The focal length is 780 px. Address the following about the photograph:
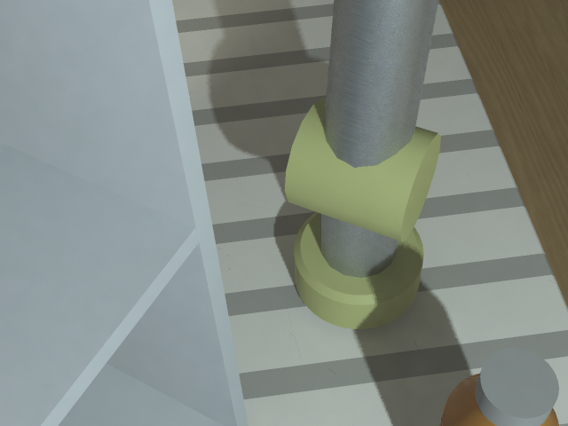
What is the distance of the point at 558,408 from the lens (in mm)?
429

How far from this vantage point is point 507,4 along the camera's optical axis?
1757 millimetres

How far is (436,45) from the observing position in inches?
24.60

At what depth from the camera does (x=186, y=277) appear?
1.008 feet

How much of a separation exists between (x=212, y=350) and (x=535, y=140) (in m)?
1.271

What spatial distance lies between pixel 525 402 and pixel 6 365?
0.189 m

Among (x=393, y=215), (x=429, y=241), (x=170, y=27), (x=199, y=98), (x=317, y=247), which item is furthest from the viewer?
(x=199, y=98)

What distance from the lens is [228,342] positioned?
348mm

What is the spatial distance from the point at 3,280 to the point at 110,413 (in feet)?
0.603

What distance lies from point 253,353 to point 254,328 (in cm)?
1.7

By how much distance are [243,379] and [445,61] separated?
31.1 centimetres

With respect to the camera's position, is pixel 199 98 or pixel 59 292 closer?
pixel 59 292

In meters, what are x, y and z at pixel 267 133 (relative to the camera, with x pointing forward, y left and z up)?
(0.570, 0.012, 0.058)

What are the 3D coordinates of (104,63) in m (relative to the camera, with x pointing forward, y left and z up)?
(0.230, 0.053, 0.044)

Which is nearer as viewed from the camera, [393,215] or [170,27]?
[170,27]

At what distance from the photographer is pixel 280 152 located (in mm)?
558

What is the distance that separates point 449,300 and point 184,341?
188 mm

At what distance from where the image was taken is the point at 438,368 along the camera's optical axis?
44.7 cm

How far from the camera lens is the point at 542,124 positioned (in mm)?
1518

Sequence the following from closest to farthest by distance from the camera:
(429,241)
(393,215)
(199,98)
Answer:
(393,215), (429,241), (199,98)

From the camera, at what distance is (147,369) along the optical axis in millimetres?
415

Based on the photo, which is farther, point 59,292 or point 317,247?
point 317,247

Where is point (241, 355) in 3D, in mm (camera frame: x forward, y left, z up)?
(457, 25, -84)
